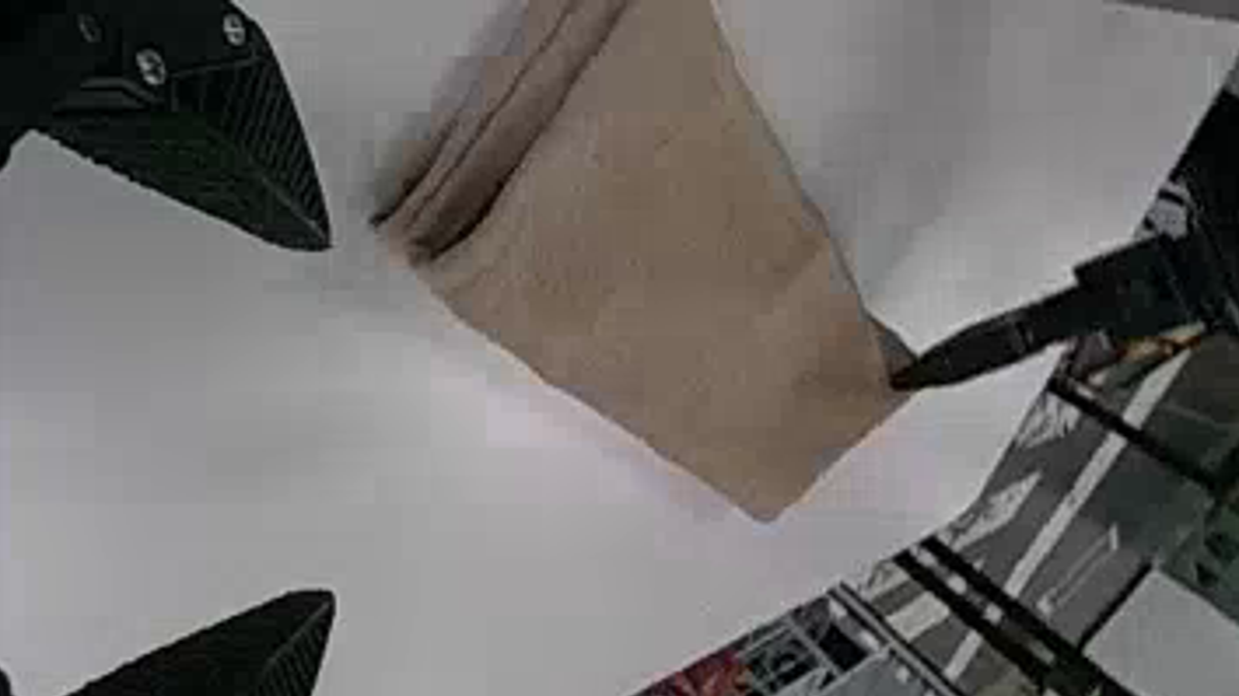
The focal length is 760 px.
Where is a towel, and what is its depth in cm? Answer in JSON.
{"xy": [603, 222], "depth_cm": 34.9}
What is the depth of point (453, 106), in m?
0.292
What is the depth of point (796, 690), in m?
2.162
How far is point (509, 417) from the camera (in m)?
0.405
